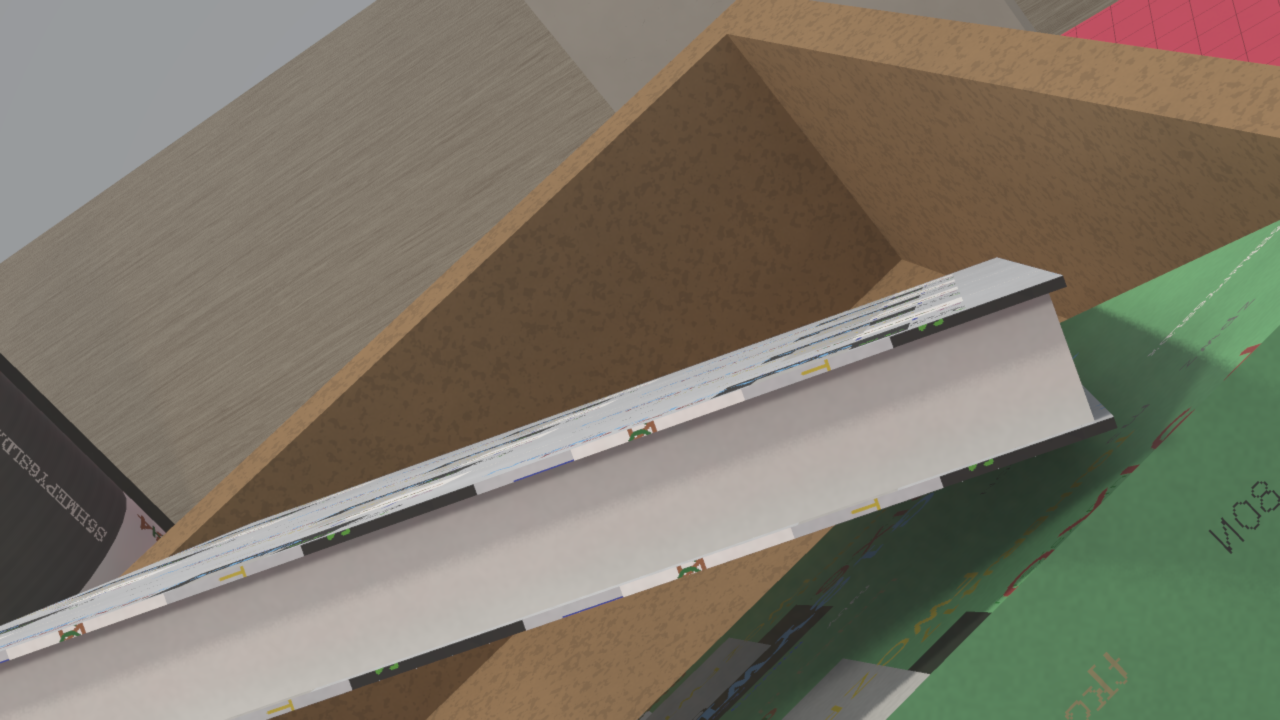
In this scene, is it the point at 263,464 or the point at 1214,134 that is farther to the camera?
the point at 263,464

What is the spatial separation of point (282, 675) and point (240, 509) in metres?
0.302

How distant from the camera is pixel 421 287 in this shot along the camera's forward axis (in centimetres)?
349.0

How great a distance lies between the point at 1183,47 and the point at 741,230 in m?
0.116

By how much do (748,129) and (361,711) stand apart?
16.1 centimetres

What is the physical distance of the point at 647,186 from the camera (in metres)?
0.512

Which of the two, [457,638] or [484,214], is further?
[484,214]

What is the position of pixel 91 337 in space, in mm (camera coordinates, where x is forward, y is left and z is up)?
(4578, 1122, 46)

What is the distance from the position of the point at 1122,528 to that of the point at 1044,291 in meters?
0.022

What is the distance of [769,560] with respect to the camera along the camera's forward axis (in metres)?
0.475

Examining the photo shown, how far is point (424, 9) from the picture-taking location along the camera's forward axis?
15.894 ft

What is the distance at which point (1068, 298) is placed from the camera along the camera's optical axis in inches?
18.07

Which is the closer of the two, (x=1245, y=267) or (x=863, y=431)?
(x=863, y=431)

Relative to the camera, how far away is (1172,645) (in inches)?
7.48

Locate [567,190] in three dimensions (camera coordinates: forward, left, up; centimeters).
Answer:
(50.6, 1.6, 3.8)

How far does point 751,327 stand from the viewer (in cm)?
52.9

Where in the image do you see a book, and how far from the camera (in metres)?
[571, 510], 0.193 metres

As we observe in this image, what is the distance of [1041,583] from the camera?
7.47 inches
